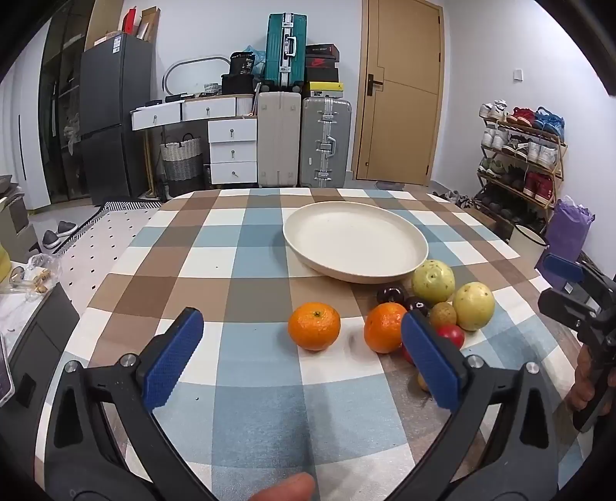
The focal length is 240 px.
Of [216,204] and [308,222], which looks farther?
[216,204]

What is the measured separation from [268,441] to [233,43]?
237.3cm

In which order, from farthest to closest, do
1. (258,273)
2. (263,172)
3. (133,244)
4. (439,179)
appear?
(439,179), (263,172), (133,244), (258,273)

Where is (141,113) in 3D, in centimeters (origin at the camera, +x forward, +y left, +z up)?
(126.9, 118.4, 95.0)

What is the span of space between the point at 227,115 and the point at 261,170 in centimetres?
48.9

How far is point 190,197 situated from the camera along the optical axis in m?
0.465

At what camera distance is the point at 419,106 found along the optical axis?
1972mm

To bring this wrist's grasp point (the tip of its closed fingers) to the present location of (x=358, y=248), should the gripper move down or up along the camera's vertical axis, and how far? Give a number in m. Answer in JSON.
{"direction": "up", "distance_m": 0.025}

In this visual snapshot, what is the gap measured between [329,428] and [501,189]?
195.4 cm

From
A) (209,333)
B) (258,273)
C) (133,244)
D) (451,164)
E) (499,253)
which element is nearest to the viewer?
(209,333)

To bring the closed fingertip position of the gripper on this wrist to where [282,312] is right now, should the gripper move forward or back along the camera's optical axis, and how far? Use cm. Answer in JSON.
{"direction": "forward", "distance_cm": 8.7}

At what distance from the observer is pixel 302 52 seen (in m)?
1.303

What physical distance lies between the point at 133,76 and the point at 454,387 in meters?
2.319

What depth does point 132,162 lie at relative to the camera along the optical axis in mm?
1515

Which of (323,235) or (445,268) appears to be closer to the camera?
(445,268)

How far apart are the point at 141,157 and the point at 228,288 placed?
6.637 ft

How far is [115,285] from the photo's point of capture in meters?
0.220

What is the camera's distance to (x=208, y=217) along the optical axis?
0.381 meters

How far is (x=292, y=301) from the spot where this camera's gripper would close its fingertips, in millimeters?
104

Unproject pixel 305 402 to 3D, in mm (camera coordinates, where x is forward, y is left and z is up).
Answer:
(140, -3, -115)

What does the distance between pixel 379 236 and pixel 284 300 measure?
19.2cm

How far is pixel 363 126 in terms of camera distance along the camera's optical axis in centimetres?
207.1

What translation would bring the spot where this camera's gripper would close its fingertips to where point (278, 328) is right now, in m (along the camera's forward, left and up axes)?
(0.071, 0.021, -0.042)

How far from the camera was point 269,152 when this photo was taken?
1615 mm

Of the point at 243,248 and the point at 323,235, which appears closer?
the point at 243,248

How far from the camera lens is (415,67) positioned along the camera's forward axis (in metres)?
1.733

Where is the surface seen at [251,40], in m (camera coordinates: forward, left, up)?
(1.474, 0.434, 1.746)
